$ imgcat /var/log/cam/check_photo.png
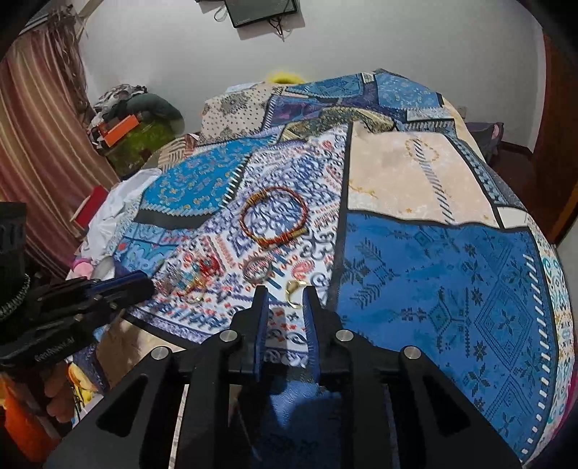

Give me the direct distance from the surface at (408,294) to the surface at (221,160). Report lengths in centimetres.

37.3 centimeters.

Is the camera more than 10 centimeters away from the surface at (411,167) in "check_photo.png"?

Yes.

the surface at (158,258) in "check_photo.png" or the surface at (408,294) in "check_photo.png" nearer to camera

The surface at (408,294) in "check_photo.png".

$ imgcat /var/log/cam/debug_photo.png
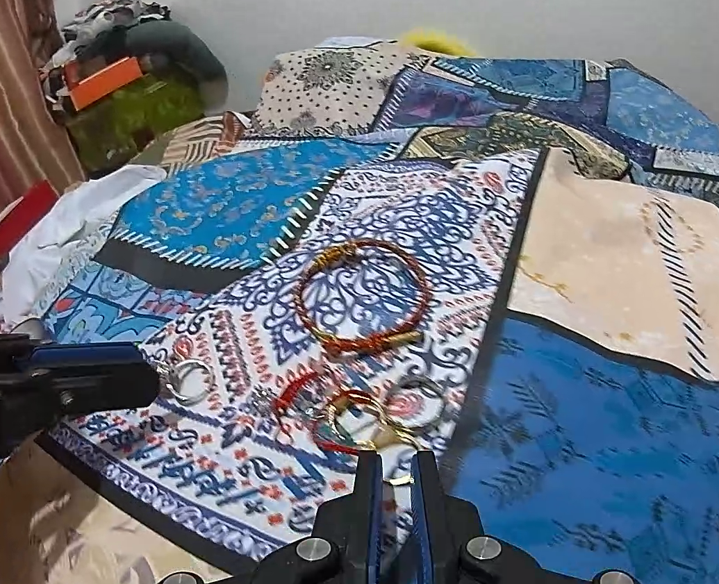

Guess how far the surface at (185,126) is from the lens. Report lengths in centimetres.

111.9 centimeters.

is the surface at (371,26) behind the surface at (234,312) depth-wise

Yes.

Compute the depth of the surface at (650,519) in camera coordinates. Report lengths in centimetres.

9.5 centimeters.

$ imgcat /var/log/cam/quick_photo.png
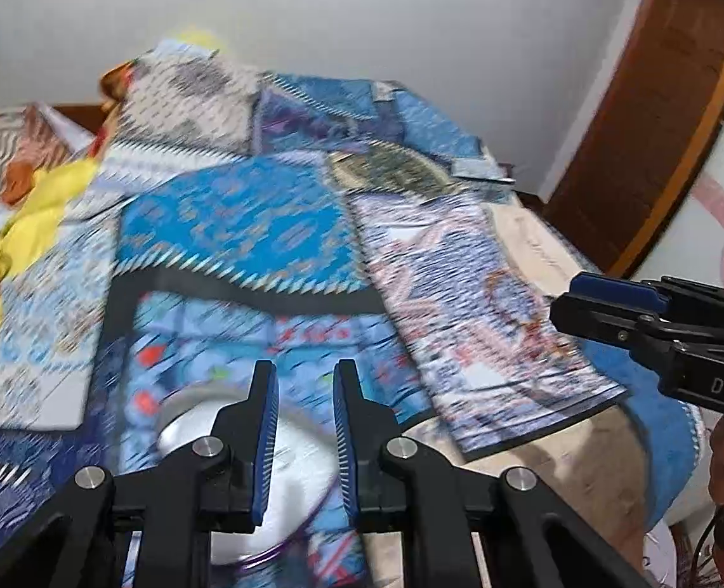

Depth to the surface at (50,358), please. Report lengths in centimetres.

21.1 centimeters.

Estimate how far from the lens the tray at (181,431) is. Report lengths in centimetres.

18.4 centimeters.

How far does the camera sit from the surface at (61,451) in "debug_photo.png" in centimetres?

14.3 centimeters.

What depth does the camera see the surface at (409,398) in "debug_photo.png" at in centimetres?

15.0 centimeters.

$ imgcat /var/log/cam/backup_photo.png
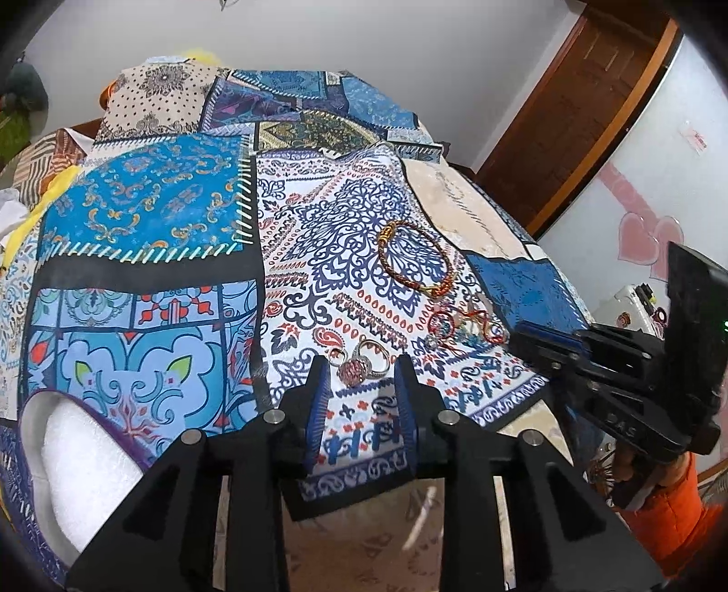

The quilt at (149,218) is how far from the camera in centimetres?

18.0 centimeters.

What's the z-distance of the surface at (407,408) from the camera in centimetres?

8.9 centimeters.

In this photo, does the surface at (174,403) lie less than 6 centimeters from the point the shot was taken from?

No.

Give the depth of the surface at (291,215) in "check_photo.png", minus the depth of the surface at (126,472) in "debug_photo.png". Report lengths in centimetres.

5.7 centimeters.

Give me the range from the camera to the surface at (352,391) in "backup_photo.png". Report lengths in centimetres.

13.0 centimeters.

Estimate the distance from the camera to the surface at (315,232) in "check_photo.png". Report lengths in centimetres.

17.2 centimeters.

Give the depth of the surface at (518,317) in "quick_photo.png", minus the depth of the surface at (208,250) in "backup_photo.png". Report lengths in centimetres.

11.9 centimeters.

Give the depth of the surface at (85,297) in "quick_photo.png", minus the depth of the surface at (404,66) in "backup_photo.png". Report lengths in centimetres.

-93.4 centimeters.

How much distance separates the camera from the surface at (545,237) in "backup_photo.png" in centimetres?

111.5 centimeters.

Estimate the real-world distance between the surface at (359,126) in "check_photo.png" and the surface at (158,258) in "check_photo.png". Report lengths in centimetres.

34.3 centimeters.

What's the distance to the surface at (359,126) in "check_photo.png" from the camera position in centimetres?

28.9 centimeters.

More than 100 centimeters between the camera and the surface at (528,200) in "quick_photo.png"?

Yes.

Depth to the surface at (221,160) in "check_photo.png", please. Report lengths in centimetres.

38.6 centimeters.

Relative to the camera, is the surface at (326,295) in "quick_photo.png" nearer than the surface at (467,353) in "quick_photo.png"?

No.

